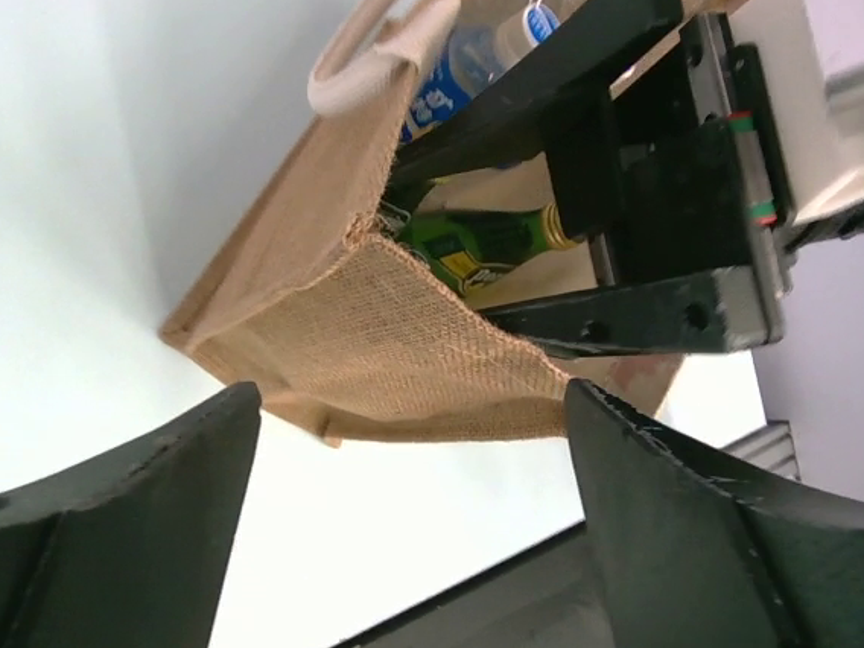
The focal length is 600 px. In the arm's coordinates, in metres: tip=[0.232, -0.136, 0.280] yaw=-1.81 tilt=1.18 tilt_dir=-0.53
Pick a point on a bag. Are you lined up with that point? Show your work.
Bag: pixel (397, 346)
Where the gripper would land if it went straight down: (173, 424)
Gap right in the picture ≈ 0.042 m
Gap up in the picture ≈ 0.025 m
Picture right, in the arm's axes = (cos(yaw), sin(yaw)) = (cos(-1.81), sin(-1.81)) = (-0.237, -0.972)
Picture up, in the arm's axes = (-sin(yaw), cos(yaw)) = (0.972, -0.237)
Move = gap right × picture right + gap up × picture up = 0.042 × (-0.237, -0.972) + 0.025 × (0.972, -0.237) = (0.014, -0.047) m
Goal = tip + move = (0.232, -0.136) + (0.014, -0.047) = (0.246, -0.183) m
Distance to move = √(0.014² + (-0.047)²) = 0.049 m
Lined up (within 0.02 m)? 0.049 ≥ 0.02, so no
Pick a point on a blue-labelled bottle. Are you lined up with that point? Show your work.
Blue-labelled bottle: pixel (458, 75)
Where the gripper would land if it went straight down: (173, 424)
Gap right in the picture ≈ 0.102 m
Gap up in the picture ≈ 0.186 m
Picture right, in the arm's axes = (cos(yaw), sin(yaw)) = (cos(-1.81), sin(-1.81)) = (-0.237, -0.972)
Picture up, in the arm's axes = (-sin(yaw), cos(yaw)) = (0.972, -0.237)
Move = gap right × picture right + gap up × picture up = 0.102 × (-0.237, -0.972) + 0.186 × (0.972, -0.237) = (0.157, -0.143) m
Goal = tip + move = (0.232, -0.136) + (0.157, -0.143) = (0.389, -0.279) m
Distance to move = √(0.157² + (-0.143)²) = 0.212 m
Lined up (within 0.02 m)? 0.212 ≥ 0.02, so no
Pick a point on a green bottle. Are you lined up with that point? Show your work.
Green bottle: pixel (486, 239)
Where the gripper would land if it went straight down: (173, 424)
Gap right in the picture ≈ 0.144 m
Gap up in the picture ≈ 0.108 m
Picture right, in the arm's axes = (cos(yaw), sin(yaw)) = (cos(-1.81), sin(-1.81)) = (-0.237, -0.972)
Picture up, in the arm's axes = (-sin(yaw), cos(yaw)) = (0.972, -0.237)
Move = gap right × picture right + gap up × picture up = 0.144 × (-0.237, -0.972) + 0.108 × (0.972, -0.237) = (0.071, -0.166) m
Goal = tip + move = (0.232, -0.136) + (0.071, -0.166) = (0.303, -0.302) m
Distance to move = √(0.071² + (-0.166)²) = 0.181 m
Lined up (within 0.02 m)? 0.181 ≥ 0.02, so no
